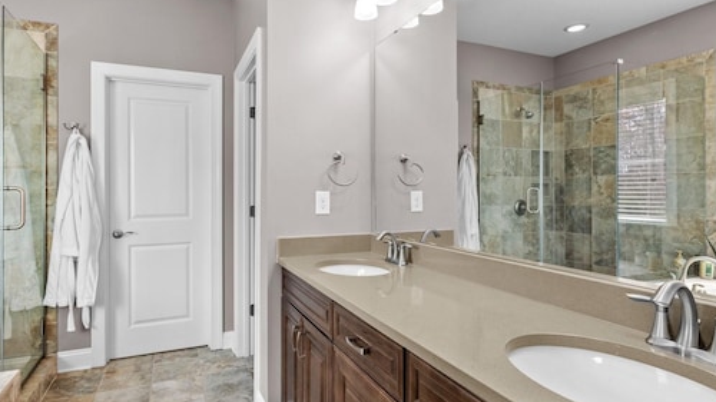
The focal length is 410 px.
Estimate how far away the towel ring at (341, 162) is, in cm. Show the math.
Endpoints: (340, 151), (340, 187)
Real size ≈ 19.4 cm
Apparent size = 187 − 151 = 36 px
Distance from the camera = focal length × real size ÷ apparent size = 410 × 19.4 ÷ 36 = 220.9 cm
